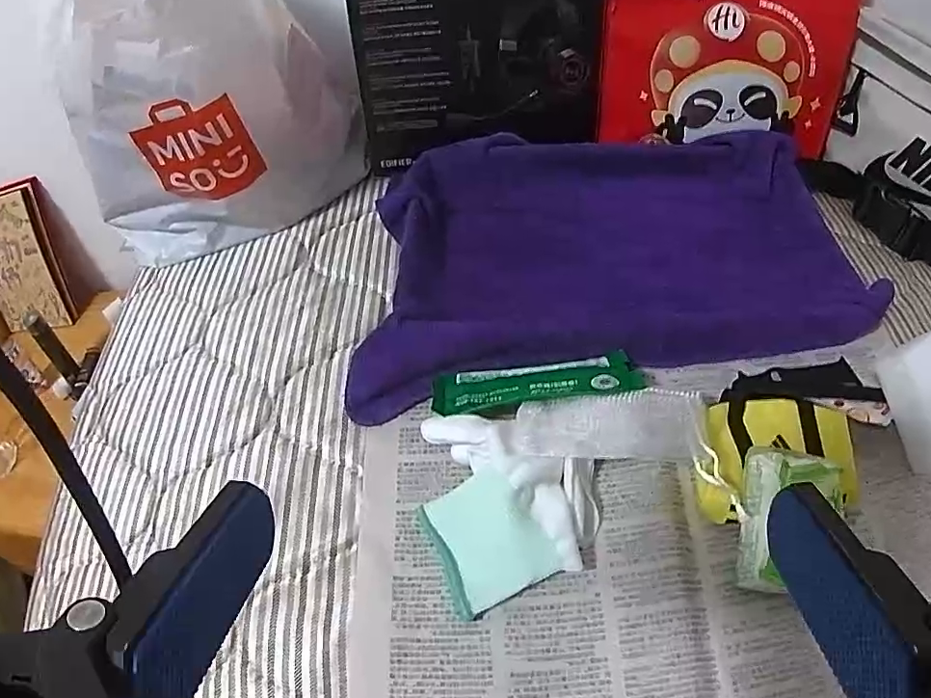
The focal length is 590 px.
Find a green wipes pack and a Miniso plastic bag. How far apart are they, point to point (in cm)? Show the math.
Green wipes pack: pixel (598, 377), depth ≈ 35.5 cm
Miniso plastic bag: pixel (213, 124), depth ≈ 36.8 cm
Offset across the image ≈ 31.9 cm
Depth offset = 36.8 - 35.5 = 1.3 cm
Distance = √(offset across the image² + depth offset²) = √(31.9² + 1.3²) = 31.9 cm
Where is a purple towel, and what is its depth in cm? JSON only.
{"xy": [678, 255], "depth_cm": 45.5}
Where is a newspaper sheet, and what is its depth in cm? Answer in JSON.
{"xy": [630, 663], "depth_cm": 25.5}
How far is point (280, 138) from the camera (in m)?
0.421
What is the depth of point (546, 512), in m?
0.293
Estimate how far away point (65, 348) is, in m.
0.572
